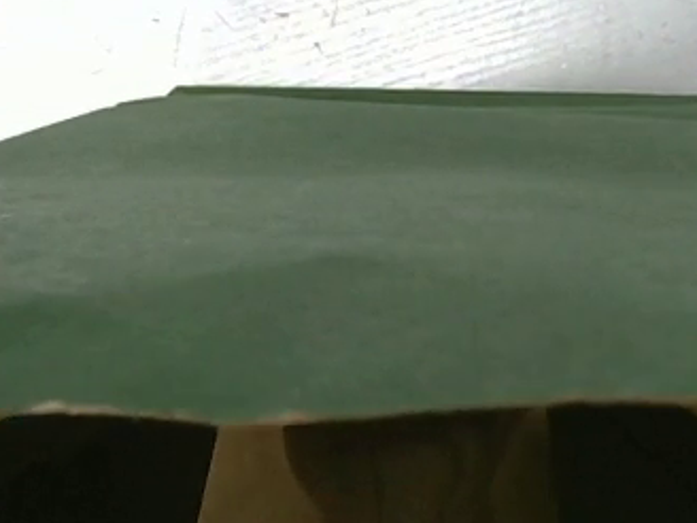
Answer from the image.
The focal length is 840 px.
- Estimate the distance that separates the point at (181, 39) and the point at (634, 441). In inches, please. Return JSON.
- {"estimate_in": 10.7}
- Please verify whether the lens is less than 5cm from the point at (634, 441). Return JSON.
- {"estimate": false}
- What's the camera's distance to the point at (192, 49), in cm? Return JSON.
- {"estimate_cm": 32.2}
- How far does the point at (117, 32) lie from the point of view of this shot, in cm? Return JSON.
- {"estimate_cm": 32.6}
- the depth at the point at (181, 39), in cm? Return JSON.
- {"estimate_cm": 32.2}
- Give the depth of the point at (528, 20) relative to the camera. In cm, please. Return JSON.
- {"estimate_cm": 29.7}
